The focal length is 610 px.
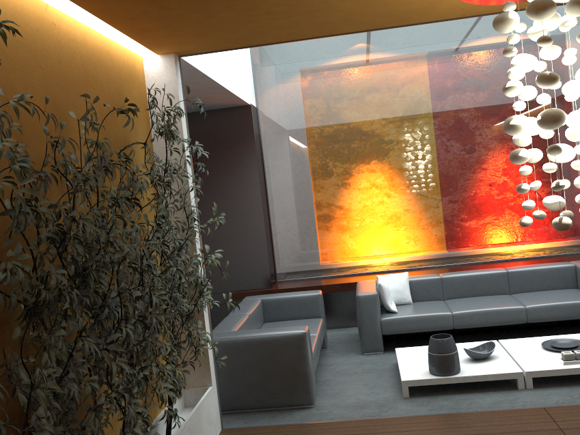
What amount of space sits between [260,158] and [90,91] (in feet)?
14.8

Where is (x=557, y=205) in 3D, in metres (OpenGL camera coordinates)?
(1.54, 0.07, -3.48)

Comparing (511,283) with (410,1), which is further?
(511,283)

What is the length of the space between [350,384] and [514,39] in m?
3.42

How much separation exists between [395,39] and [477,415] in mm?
5158

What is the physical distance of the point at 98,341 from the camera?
9.43ft

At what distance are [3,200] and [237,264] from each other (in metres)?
5.33

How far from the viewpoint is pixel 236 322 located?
5.74 meters

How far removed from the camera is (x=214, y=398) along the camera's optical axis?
479 centimetres

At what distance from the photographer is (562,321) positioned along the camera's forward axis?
6.97 meters

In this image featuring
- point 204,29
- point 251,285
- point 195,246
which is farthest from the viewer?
point 251,285

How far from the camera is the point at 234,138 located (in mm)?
7851

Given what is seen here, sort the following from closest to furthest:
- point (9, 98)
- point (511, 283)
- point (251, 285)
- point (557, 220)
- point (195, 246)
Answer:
point (9, 98) → point (557, 220) → point (195, 246) → point (511, 283) → point (251, 285)

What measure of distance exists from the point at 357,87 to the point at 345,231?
6.36 ft

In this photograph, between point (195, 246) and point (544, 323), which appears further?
point (544, 323)

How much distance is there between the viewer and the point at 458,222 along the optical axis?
805cm

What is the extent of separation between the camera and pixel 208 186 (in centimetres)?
793

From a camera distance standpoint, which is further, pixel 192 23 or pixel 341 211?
pixel 341 211

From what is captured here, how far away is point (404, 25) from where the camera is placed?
14.9 feet

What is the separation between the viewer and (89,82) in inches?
145

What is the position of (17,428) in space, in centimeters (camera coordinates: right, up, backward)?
(-92, -71, -207)

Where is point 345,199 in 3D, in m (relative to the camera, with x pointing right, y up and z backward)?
(0.75, 0.25, -8.20)

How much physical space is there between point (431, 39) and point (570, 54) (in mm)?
4737
